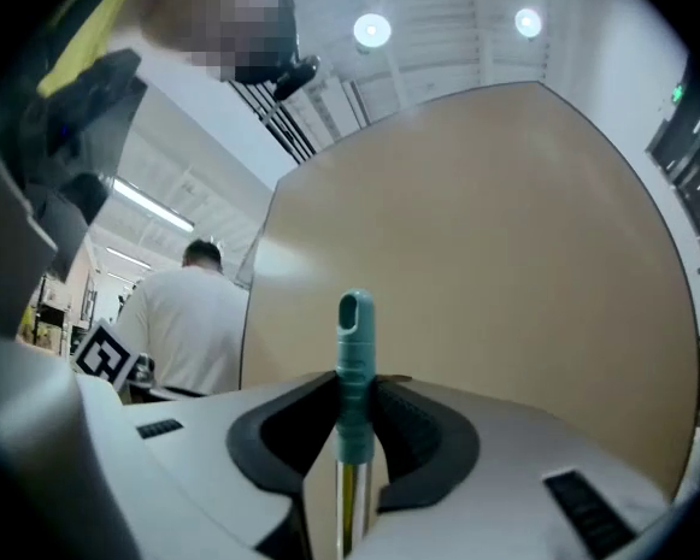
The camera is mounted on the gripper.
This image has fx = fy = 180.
- Compared with the spot at (503, 223), is the spot at (410, 230) closer to the camera? Reply YES or NO.
- NO
- Where along the depth axis is the spot at (477, 273), counting from the camera?
- 196 millimetres
- dist the spot at (433, 178) to the spot at (251, 128)?
- 1782 millimetres
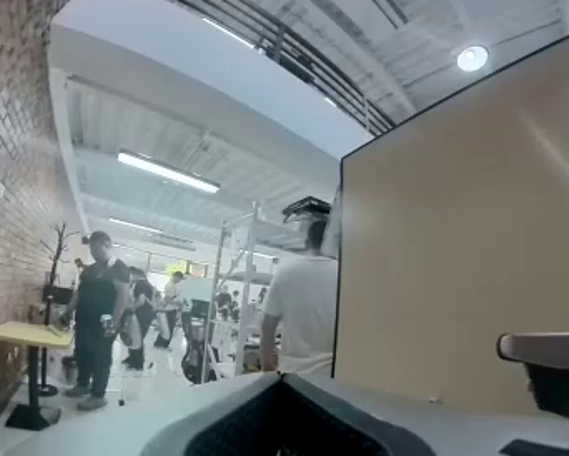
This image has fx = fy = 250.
- Compared with the spot at (130, 237), is the spot at (489, 322) closer to the camera? Reply YES or NO.
- YES
- Where along the depth axis is the spot at (435, 87), counting from the camera?
- 2898 millimetres
- dist the spot at (230, 158) to the spot at (233, 123)?
- 1397 millimetres
